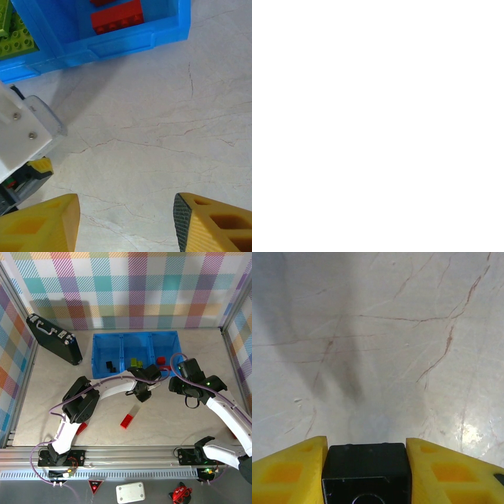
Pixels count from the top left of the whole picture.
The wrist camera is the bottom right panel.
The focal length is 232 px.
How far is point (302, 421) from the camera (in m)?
0.119
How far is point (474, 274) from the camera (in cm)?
9.5
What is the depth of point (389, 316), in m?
0.103
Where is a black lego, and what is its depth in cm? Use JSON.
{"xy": [366, 465], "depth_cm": 7.9}
